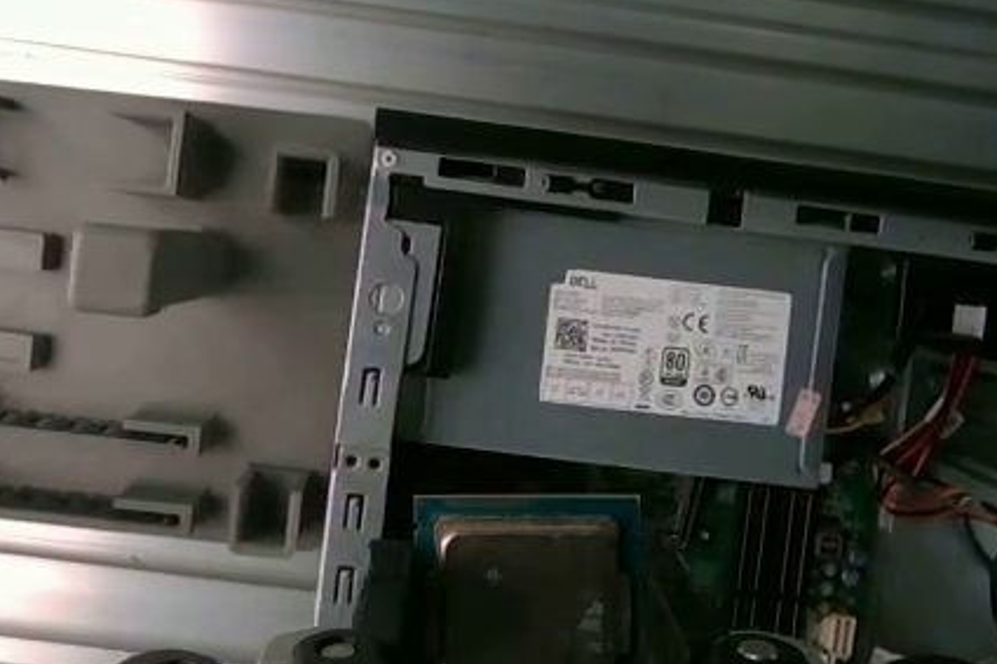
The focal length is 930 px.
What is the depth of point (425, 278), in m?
0.281
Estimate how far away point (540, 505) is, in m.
0.155
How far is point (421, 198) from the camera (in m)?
0.284
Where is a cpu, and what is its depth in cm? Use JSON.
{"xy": [521, 606], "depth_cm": 15.1}
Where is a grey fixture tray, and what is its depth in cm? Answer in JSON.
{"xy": [113, 308], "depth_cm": 30.5}
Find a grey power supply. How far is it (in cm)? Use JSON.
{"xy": [665, 357], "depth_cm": 29.6}
